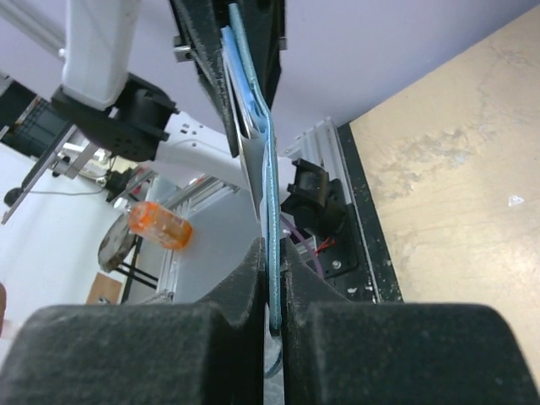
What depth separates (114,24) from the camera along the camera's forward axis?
11.96 inches

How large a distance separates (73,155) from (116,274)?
1.985 metres

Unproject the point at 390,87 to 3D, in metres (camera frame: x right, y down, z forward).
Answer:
(0.243, -0.254, 0.700)

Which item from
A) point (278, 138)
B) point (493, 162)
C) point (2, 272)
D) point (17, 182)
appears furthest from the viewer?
point (17, 182)

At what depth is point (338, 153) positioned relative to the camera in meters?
0.704

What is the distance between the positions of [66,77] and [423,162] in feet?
1.710

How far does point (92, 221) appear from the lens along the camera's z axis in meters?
2.807

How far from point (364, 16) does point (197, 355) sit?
689 millimetres

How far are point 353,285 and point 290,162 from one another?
0.709ft

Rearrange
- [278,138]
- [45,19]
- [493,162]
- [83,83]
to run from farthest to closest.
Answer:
1. [278,138]
2. [45,19]
3. [493,162]
4. [83,83]

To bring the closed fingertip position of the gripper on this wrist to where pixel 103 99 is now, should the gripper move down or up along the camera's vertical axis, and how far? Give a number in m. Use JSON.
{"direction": "up", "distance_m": 0.140}

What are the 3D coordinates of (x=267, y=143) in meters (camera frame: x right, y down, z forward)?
(-0.003, -0.025, 0.129)

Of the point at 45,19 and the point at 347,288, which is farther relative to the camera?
the point at 45,19

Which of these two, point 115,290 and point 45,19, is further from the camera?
point 115,290

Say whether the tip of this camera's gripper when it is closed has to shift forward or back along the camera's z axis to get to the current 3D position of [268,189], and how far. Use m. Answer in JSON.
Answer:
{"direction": "back", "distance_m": 0.024}

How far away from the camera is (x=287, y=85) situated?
710 mm

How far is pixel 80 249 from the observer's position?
2.651m

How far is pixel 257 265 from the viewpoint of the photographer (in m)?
0.106

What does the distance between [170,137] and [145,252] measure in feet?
8.417

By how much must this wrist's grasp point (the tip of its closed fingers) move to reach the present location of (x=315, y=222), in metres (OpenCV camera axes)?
(0.065, 0.009, 0.387)

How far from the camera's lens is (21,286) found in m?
2.269

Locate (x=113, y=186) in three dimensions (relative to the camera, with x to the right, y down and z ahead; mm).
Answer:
(-794, -99, 1613)

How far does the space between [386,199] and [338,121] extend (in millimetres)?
285

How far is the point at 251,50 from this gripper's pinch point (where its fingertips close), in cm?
10.9

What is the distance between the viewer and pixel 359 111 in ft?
2.472

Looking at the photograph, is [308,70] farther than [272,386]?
Yes

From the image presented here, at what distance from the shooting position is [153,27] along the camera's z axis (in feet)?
1.978
